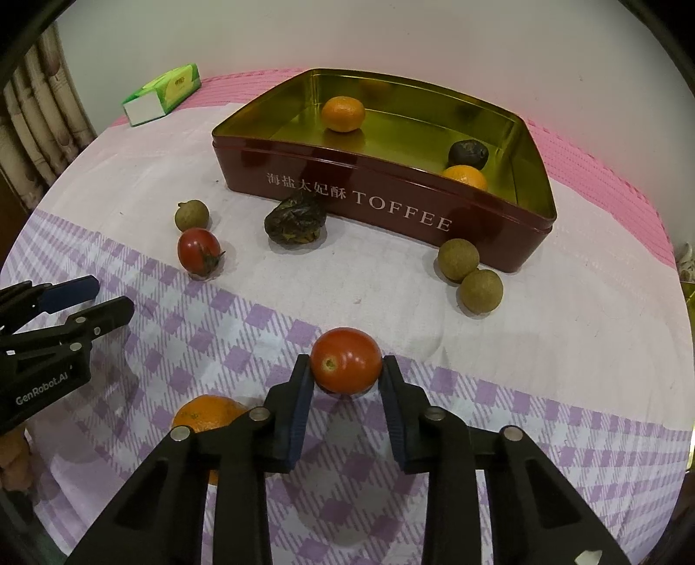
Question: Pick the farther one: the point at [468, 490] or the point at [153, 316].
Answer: The point at [153, 316] is deeper.

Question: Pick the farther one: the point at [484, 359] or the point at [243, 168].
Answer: The point at [243, 168] is deeper.

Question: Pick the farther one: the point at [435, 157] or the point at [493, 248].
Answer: The point at [435, 157] is deeper.

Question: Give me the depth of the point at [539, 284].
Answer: Roughly 15.1 centimetres from the viewpoint.

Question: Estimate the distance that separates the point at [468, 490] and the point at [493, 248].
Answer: They're about 13.6 centimetres apart.

